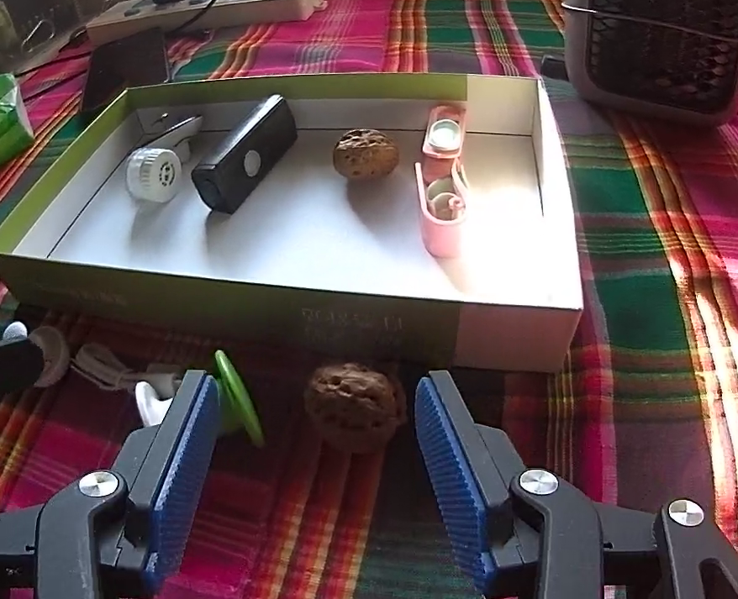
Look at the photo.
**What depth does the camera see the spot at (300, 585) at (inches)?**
5.2

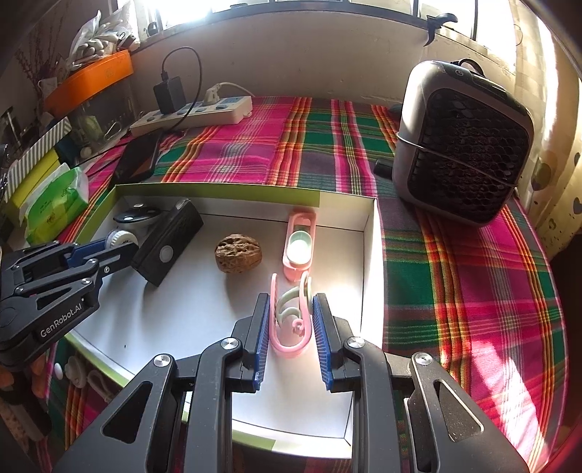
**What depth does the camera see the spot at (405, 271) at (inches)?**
5.7

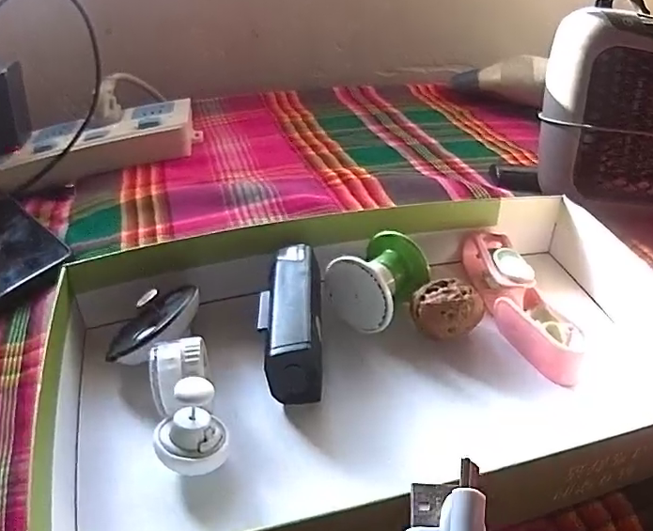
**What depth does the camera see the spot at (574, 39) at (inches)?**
11.3

